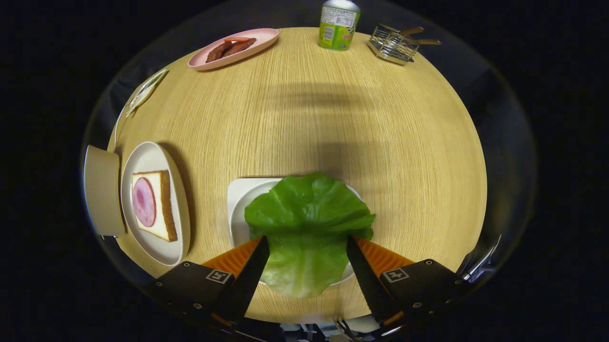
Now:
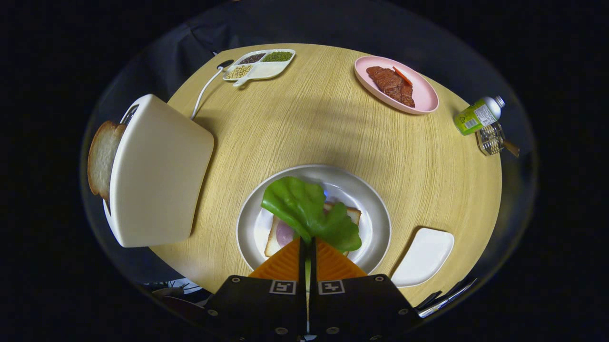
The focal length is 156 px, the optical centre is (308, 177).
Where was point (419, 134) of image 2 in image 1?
[243, 72]
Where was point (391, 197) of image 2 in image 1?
[198, 148]
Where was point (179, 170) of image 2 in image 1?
out of view
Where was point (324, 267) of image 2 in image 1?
on the gripper
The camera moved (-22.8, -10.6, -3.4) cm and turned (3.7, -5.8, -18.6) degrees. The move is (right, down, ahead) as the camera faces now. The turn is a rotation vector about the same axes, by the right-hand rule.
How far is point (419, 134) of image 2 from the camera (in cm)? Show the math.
Match in image 1: (243, 72)
Lens distortion: too large to triangulate
Estimated depth ≈ 22.7 cm
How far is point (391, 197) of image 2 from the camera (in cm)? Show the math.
Match in image 1: (198, 148)
Lens distortion: too large to triangulate
Estimated depth ≈ 20.9 cm
